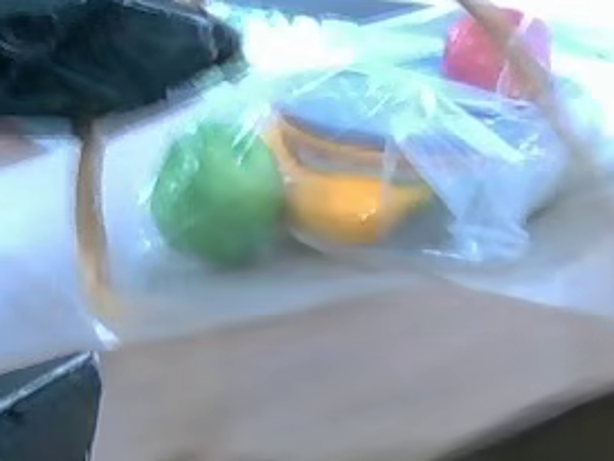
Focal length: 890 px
(1) How far does the camera sit from pixel [273, 208], in metres? Answer in a sentence.
Solution: I'd estimate 0.422 m.
(2) Tell me the distance from the viewpoint to pixel [396, 185]. Measure in metres. Tell me briefly.
Solution: Depth: 0.399 m.
(3) Tell me how far into the scene pixel [491, 111] sits, measured from the camera. Measure in metres. Answer in a sentence.
Solution: I'd estimate 0.387 m.
(4) Pixel [408, 212] — depth, in metres? Tell me briefly.
Solution: Estimated at 0.402 m.
(5) Using depth, how far is pixel [273, 208] from pixel [408, 212], in metres? Answer in a sentence.
Solution: My estimate is 0.065 m.
(6) How much distance separates the camera from pixel [495, 154], in metres? Tell me briefly.
Solution: Somewhere near 0.378 m.
(7) Work out how far pixel [286, 264] is from the camera's viewpoint. Measure in metres. Tell me briefly.
Solution: Close to 0.422 m.
